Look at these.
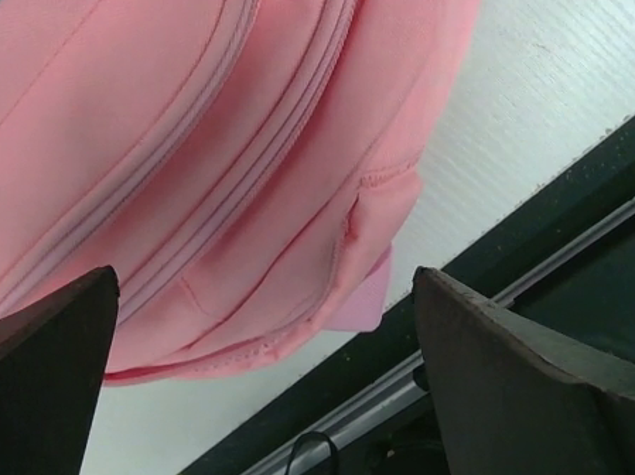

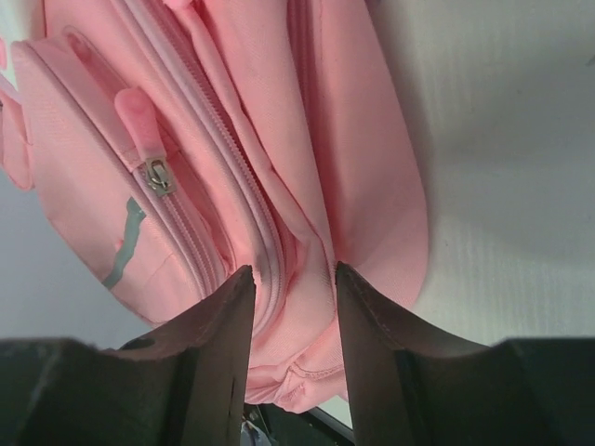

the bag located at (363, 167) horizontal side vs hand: Right
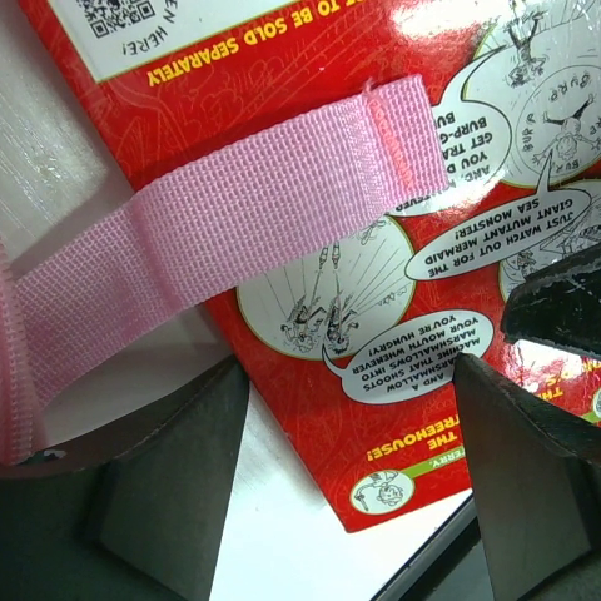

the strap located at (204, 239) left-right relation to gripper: Left
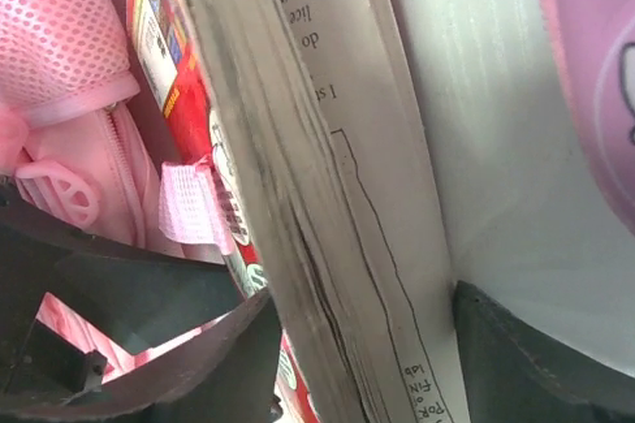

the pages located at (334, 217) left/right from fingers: Left by 0.8 centimeters
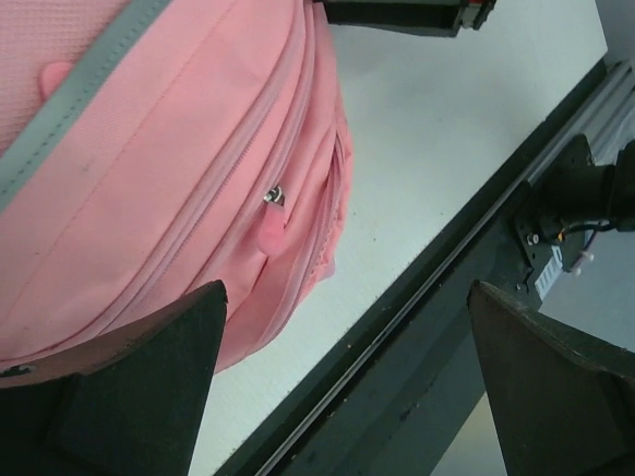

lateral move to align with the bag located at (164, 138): Left by 7.1 centimeters
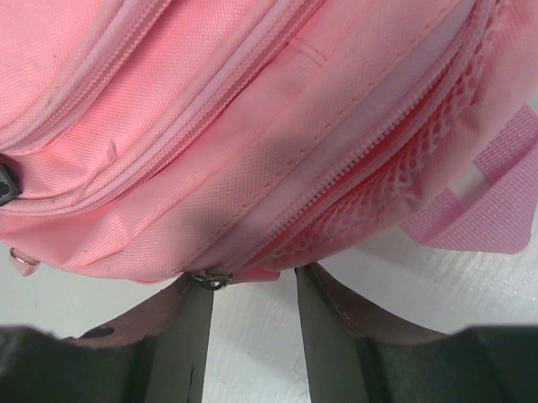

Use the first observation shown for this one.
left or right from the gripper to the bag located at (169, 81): Left
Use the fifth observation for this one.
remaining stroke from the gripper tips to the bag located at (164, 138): 5.9 centimeters
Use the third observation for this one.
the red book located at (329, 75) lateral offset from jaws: Left by 0.3 centimeters
